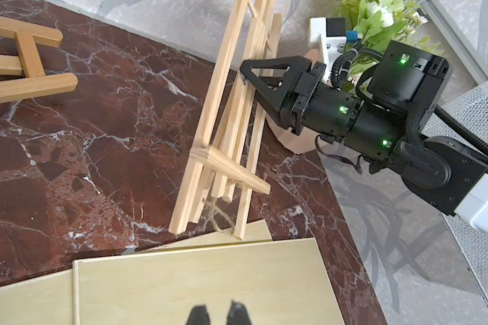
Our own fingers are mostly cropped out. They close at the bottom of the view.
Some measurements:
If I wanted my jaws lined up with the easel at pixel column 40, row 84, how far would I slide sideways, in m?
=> left 0.212 meters
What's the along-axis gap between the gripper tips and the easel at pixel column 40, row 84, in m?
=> 0.303 meters
